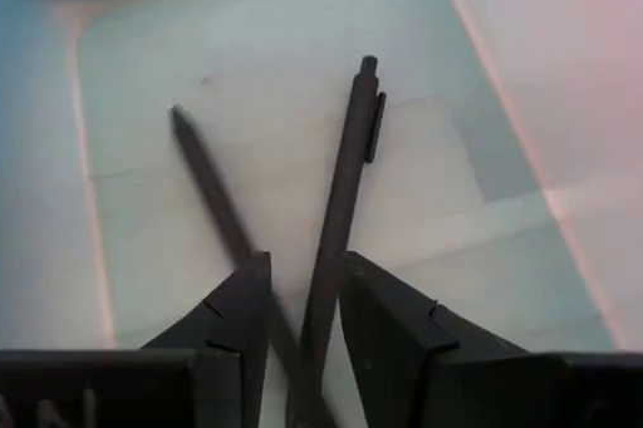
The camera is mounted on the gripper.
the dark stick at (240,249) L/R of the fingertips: Left
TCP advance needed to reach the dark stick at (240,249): 0.04 meters
